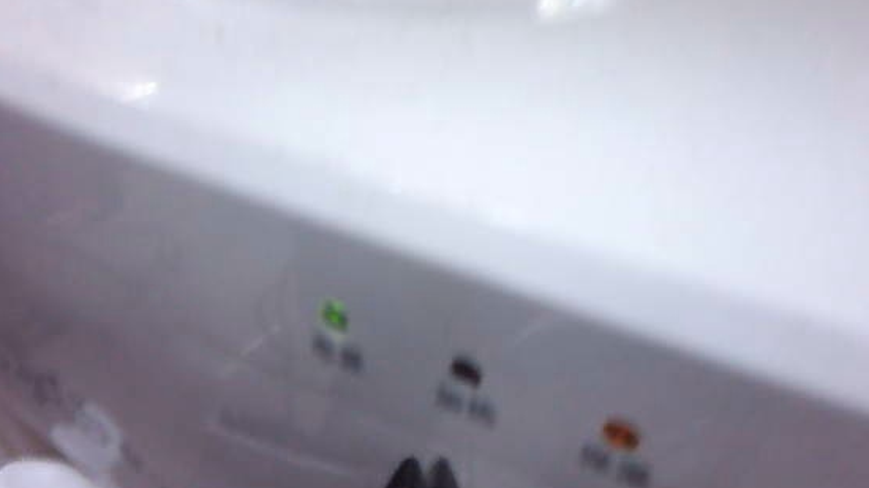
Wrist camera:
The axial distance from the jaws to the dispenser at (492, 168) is 2.9 centimeters.
